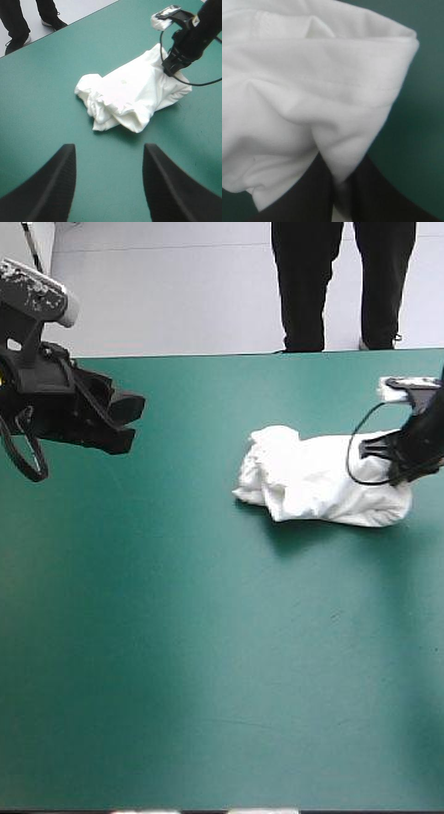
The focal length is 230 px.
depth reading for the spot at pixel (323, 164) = 96mm
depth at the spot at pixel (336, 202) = 107mm
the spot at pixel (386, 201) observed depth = 71mm
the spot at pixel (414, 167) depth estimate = 159mm
